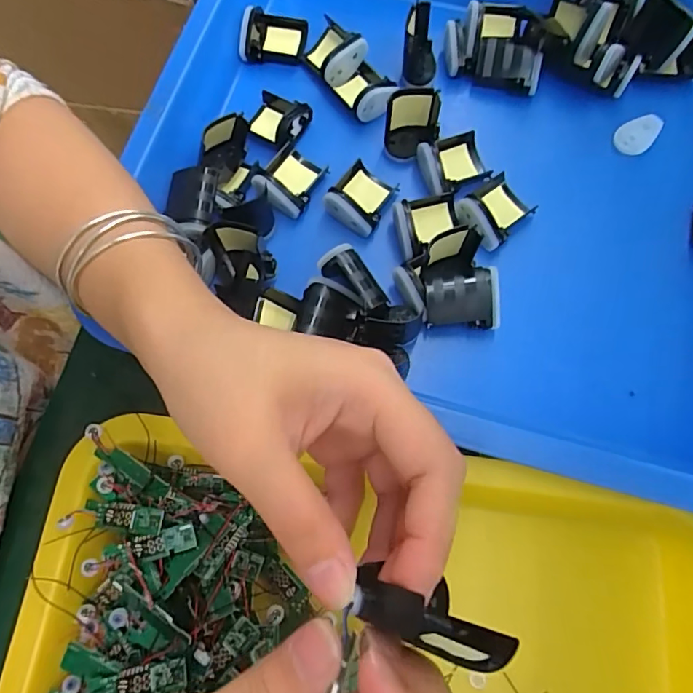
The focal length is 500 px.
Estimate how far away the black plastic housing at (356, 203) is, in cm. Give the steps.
Endpoints: (377, 178), (341, 223)
Physical size ≈ 3.6 cm
Apparent size = √((377 - 341)² + (223 - 178)²) = 58 px
Distance = focal length × physical size / apparent size = 500 × 3.6 / 58 = 31.0 cm
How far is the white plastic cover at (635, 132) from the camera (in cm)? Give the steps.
Endpoints: (614, 147), (664, 122)
Physical size ≈ 3.6 cm
Apparent size = √((664 - 614)² + (147 - 122)²) = 56 px
Distance = focal length × physical size / apparent size = 500 × 3.6 / 56 = 32.1 cm
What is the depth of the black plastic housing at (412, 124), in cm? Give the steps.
Endpoints: (410, 87), (410, 159)
Physical size ≈ 4.5 cm
Apparent size = 159 - 87 = 72 px
Distance = focal length × physical size / apparent size = 500 × 4.5 / 72 = 31.2 cm
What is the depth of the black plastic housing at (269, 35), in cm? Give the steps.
Endpoints: (240, 34), (307, 34)
Physical size ≈ 4.8 cm
Apparent size = 307 - 240 = 67 px
Distance = focal length × physical size / apparent size = 500 × 4.8 / 67 = 35.8 cm
